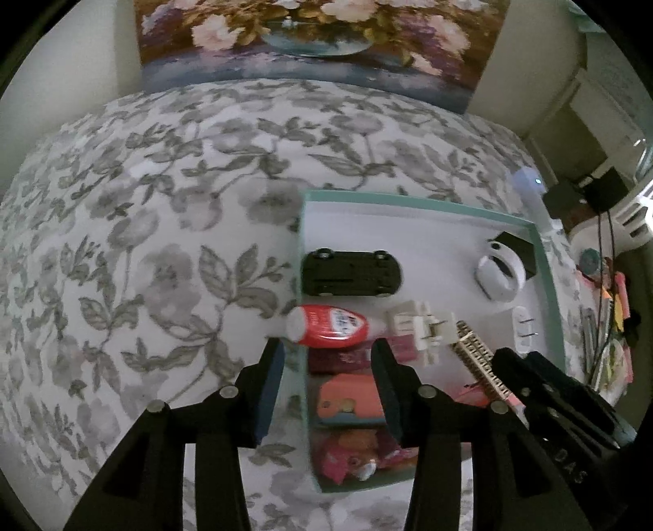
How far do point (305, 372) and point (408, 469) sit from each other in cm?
11.2

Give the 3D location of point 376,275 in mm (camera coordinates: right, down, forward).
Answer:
(39, -4, 186)

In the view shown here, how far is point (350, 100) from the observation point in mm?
298

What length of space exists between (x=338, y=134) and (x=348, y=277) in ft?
0.631

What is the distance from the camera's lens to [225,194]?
0.221 metres

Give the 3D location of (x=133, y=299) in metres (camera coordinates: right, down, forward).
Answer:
(-0.174, 0.017, 0.178)

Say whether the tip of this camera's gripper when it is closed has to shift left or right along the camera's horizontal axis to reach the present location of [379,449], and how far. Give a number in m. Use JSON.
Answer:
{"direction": "right", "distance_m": 0.036}

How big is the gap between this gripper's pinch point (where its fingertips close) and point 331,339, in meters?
0.019

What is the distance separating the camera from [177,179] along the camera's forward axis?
0.726 feet

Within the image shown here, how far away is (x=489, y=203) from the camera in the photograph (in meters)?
0.269

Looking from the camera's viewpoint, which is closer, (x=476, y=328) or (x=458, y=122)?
(x=476, y=328)

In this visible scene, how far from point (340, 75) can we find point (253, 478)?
0.517 metres

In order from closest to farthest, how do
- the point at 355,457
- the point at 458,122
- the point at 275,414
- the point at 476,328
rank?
the point at 355,457 → the point at 275,414 → the point at 476,328 → the point at 458,122

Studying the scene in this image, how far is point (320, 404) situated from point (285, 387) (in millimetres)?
35

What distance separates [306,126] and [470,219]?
22.1cm

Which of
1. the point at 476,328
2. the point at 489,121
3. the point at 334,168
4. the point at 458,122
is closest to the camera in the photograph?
the point at 476,328

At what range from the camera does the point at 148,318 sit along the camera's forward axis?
0.576 feet

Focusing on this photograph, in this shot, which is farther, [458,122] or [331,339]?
[458,122]

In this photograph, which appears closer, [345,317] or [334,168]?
[345,317]

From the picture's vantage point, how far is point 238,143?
0.800 ft

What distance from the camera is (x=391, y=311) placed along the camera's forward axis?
0.193 metres

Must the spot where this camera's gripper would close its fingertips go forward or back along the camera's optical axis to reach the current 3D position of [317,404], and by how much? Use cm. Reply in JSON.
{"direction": "forward", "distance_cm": 3.3}

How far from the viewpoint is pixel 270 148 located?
24.5 cm

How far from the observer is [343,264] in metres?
0.183

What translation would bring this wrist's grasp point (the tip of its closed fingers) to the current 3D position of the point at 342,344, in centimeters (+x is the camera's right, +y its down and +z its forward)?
(1.1, 0.5, 2.5)

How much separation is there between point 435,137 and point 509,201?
0.466 ft

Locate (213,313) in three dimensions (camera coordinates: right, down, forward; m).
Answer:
(-0.090, 0.026, 0.186)
